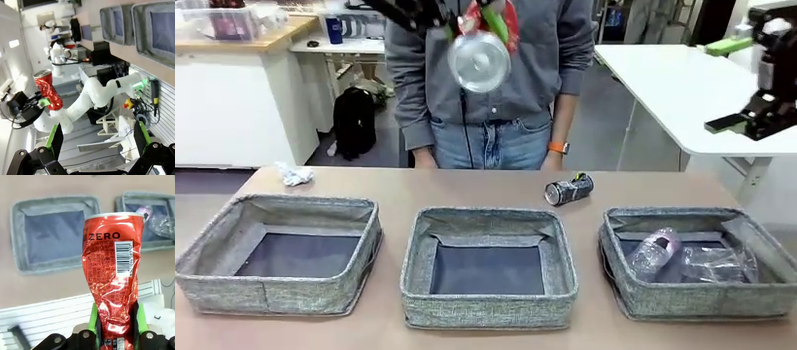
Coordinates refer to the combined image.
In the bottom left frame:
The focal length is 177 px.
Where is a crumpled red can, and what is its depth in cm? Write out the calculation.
Pixel: (111, 283)
Opposite edges: (88, 286), (138, 288)
Size in the image = √((138 - 88)² + (288 - 286)²) = 50 px
Actual size ≈ 3.8 cm
Depth = focal length × actual size / size in the image = 177 × 3.8 / 50 = 13.5 cm
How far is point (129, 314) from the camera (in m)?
0.133
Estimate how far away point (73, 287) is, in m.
0.598
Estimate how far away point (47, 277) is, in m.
0.564
